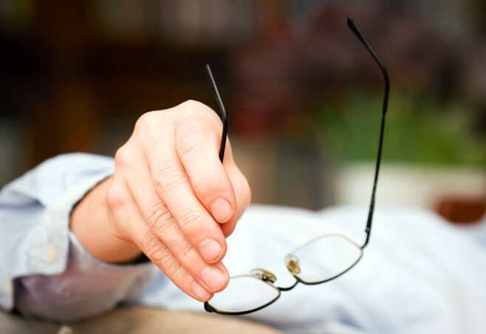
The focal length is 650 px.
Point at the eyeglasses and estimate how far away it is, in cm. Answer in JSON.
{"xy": [306, 256], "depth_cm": 38.5}
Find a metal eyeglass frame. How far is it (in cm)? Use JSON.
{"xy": [290, 256], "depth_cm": 36.7}
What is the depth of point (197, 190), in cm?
29.7
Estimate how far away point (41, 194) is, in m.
0.423
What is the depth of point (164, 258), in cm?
31.0
